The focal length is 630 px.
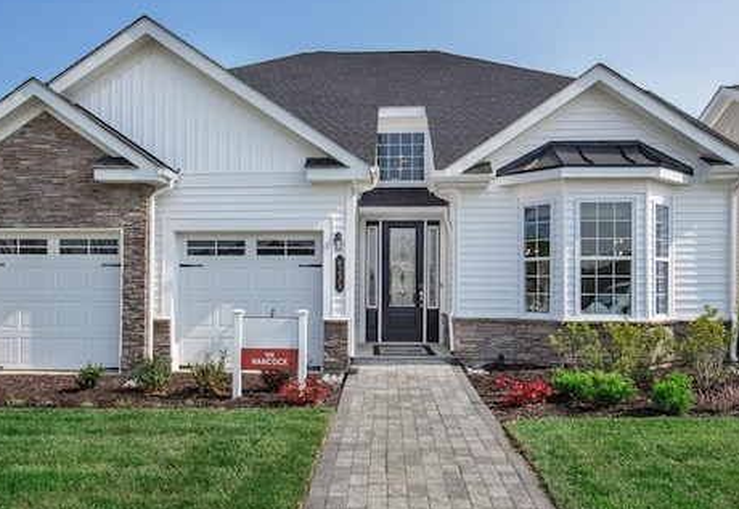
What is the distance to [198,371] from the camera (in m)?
9.32

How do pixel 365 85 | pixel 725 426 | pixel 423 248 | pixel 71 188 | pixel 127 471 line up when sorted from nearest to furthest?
1. pixel 127 471
2. pixel 725 426
3. pixel 71 188
4. pixel 423 248
5. pixel 365 85

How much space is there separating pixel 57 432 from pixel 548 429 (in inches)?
224

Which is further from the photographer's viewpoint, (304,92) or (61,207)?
(304,92)

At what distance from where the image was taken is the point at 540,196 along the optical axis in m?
12.1

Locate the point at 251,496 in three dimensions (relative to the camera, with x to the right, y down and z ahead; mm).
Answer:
(-964, 1975, 5051)

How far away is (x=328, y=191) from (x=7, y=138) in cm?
583

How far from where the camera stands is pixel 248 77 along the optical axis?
58.7 feet

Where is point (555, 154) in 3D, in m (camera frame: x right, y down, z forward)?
(3.51, -1.89, 12.06)

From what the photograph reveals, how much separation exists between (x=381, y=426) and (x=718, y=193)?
8.79 meters

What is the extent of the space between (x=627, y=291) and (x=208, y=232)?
25.7ft

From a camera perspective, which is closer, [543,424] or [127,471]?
[127,471]

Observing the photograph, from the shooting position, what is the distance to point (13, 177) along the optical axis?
1089 cm

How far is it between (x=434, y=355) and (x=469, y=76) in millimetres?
9366

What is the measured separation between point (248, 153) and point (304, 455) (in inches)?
262

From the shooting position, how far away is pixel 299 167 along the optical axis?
446 inches

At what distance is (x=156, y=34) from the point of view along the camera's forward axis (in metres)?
11.3

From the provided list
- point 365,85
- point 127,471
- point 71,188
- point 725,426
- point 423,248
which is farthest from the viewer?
point 365,85

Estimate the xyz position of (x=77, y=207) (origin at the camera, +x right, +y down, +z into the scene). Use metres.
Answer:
(-5.20, -0.83, 10.89)

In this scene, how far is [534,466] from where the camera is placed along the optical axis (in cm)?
608

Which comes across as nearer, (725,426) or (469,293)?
(725,426)

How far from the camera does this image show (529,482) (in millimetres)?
5692

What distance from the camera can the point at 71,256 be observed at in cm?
1112
